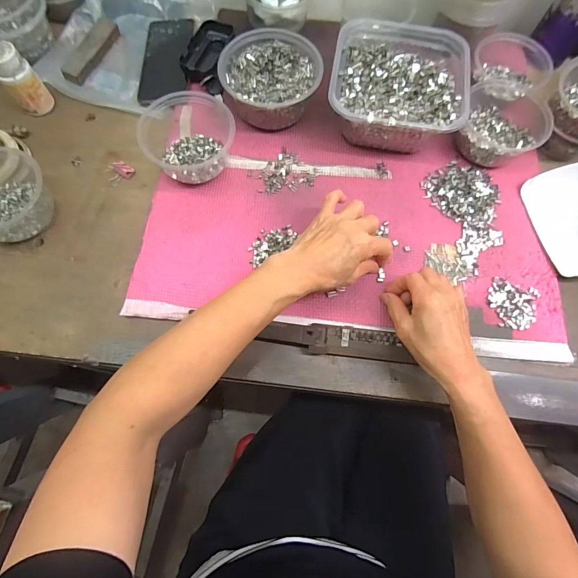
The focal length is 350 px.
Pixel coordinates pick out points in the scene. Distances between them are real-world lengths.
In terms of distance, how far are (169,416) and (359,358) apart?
21.2 centimetres

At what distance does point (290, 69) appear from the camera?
488mm

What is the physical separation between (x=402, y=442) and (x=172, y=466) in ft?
1.895

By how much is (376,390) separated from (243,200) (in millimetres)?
291

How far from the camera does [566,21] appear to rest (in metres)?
0.508

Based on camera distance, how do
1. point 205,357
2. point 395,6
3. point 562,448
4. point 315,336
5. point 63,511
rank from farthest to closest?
point 562,448
point 395,6
point 315,336
point 205,357
point 63,511

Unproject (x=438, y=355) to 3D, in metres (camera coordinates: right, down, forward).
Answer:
(0.146, 0.065, 0.340)

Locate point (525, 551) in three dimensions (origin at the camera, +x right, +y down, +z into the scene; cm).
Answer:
(20.1, 22.3, 29.8)

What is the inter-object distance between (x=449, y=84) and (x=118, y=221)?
472 millimetres

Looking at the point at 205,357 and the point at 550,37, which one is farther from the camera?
the point at 550,37

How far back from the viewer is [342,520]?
0.492m

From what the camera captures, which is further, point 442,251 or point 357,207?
point 442,251

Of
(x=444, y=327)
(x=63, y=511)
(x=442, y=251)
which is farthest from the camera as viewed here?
(x=442, y=251)

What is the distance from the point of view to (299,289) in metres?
0.347

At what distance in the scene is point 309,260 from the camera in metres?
0.355

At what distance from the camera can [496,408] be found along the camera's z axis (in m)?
0.328

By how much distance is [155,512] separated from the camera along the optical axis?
2.645ft

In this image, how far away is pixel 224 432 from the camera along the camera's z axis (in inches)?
39.82

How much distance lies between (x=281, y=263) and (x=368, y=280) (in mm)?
134

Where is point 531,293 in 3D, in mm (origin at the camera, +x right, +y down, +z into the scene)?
(295, 6, 427)

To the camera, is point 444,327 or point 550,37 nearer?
point 444,327

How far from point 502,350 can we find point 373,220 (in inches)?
8.42

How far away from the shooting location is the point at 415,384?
15.87 inches
